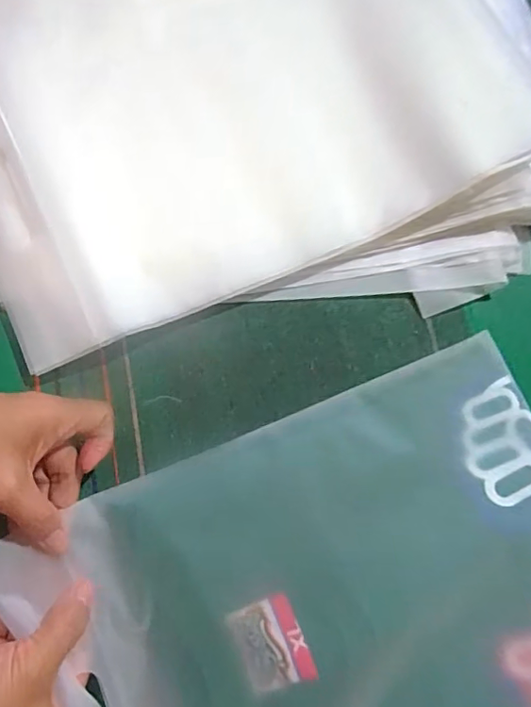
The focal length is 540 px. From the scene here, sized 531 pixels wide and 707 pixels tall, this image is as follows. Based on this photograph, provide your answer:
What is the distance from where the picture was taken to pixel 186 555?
0.322 metres

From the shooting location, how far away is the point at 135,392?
351 millimetres

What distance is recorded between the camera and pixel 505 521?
0.378 metres

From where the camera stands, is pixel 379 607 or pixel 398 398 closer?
pixel 379 607

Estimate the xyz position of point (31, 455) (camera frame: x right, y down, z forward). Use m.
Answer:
(-0.132, 0.058, 0.275)

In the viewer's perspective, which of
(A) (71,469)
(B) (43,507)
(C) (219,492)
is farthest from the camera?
(C) (219,492)

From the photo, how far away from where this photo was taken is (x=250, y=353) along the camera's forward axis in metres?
0.382

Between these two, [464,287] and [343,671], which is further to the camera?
[464,287]

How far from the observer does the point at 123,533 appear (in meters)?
0.313

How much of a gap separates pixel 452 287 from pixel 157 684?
329 millimetres

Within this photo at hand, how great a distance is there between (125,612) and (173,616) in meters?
0.028

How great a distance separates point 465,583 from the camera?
36.3 cm

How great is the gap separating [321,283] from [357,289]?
0.089ft

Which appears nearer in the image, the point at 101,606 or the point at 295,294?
the point at 101,606

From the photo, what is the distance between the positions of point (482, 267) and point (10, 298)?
0.328 metres

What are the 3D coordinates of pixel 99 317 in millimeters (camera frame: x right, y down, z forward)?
(-110, -22, 333)

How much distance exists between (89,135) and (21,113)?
0.049m

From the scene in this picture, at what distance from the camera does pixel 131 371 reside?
1.163 ft

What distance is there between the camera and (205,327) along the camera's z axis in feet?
1.241

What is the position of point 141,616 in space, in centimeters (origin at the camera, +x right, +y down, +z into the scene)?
(-7.5, 15.8, 30.2)

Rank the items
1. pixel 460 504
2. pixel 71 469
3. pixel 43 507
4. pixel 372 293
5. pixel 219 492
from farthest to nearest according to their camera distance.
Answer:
pixel 372 293
pixel 460 504
pixel 219 492
pixel 71 469
pixel 43 507

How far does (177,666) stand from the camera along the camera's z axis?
0.979ft

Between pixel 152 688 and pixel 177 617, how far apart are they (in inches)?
1.61
